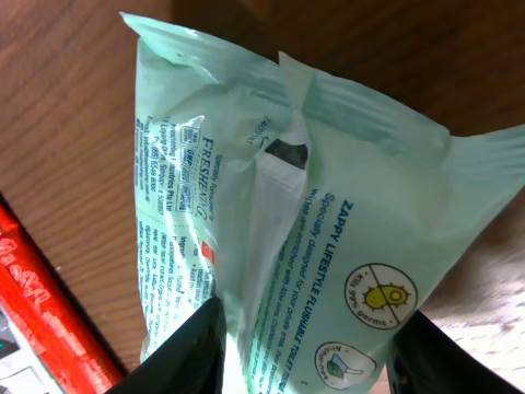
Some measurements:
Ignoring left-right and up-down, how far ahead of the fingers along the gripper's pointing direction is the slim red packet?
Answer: 4.0 centimeters
